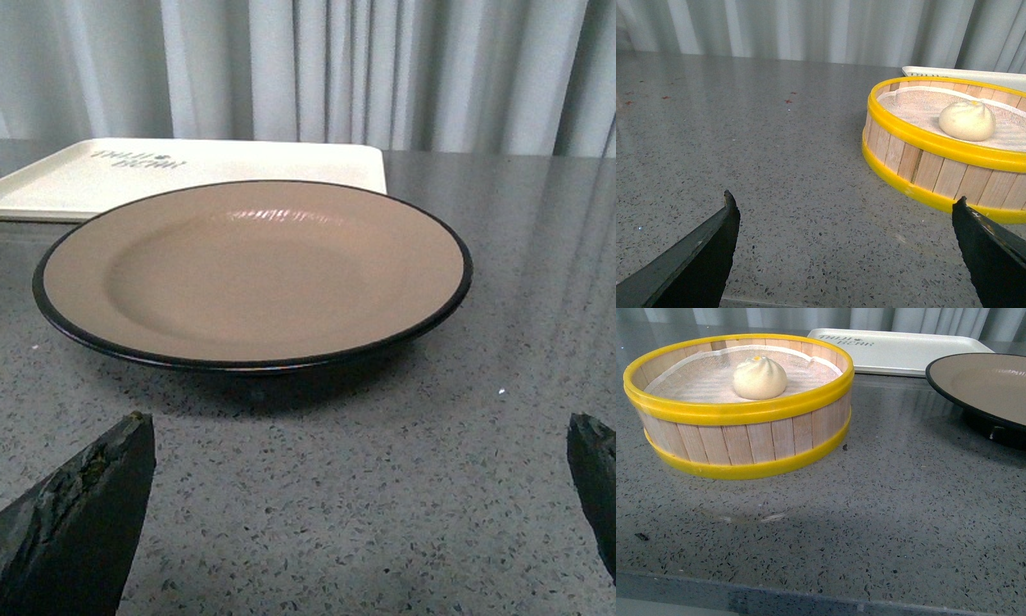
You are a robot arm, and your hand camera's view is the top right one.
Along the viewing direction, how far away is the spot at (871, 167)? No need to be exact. roughly 28 centimetres
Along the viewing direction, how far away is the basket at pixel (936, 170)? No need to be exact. roughly 22 centimetres
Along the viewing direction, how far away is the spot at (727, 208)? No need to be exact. roughly 9 centimetres
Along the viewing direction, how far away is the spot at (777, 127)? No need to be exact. roughly 36 centimetres
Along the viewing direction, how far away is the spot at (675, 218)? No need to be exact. roughly 21 centimetres
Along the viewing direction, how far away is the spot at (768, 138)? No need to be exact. roughly 33 centimetres
